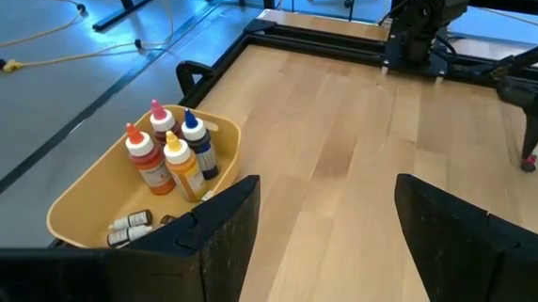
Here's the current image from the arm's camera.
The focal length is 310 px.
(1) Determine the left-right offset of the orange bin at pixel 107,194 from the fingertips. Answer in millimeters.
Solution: Looks like 257mm left.
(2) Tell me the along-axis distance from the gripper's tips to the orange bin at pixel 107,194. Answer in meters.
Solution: Looks like 0.233m.
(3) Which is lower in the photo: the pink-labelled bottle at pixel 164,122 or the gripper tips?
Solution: The gripper tips are lower in the photo.
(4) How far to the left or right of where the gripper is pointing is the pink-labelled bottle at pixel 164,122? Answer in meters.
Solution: Probably 0.188m left.
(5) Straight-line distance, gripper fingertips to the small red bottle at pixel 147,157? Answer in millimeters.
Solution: 325mm, roughly.
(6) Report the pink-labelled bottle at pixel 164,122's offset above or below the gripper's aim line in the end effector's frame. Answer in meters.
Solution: Move the gripper 0.061m down.
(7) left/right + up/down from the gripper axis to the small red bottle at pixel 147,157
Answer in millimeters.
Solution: Go 200mm left and 95mm down.
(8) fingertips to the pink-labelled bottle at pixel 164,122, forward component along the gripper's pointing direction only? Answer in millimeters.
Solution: Looks like 269mm.
